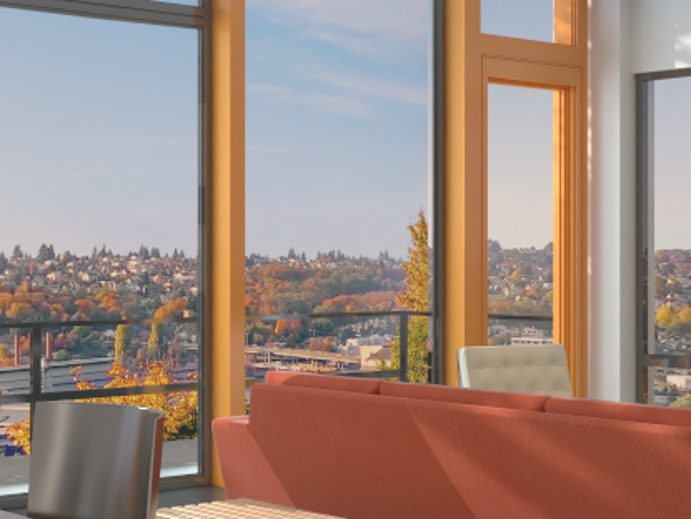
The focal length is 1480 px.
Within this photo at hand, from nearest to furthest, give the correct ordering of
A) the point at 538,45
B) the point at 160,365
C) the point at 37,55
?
1. the point at 37,55
2. the point at 160,365
3. the point at 538,45

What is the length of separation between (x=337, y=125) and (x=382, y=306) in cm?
119

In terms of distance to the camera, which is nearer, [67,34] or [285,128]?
[67,34]

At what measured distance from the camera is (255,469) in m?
6.01

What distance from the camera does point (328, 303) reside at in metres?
9.11

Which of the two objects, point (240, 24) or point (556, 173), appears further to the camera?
point (556, 173)

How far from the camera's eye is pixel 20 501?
755 centimetres

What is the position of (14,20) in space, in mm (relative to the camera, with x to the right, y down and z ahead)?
(-1722, -1247, 7554)

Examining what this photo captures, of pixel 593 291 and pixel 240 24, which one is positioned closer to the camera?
pixel 240 24

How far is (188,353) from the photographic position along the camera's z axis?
27.4ft

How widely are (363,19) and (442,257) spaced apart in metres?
1.64

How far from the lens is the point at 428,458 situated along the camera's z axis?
5.28 meters

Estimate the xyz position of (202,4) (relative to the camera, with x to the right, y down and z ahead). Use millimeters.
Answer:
(-817, -1460, 8397)

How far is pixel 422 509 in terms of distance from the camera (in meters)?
5.36

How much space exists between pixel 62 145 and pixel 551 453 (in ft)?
12.5

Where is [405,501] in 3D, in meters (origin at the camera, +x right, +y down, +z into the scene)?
(0.21, 0.88, 5.41)

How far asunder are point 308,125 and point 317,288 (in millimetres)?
993

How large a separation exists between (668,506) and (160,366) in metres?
4.14

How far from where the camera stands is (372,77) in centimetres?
937

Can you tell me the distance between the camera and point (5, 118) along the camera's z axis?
24.7 ft

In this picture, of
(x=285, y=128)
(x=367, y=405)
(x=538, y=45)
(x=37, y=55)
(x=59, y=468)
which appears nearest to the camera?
(x=59, y=468)

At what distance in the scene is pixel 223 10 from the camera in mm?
8353

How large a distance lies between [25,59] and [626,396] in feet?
16.4
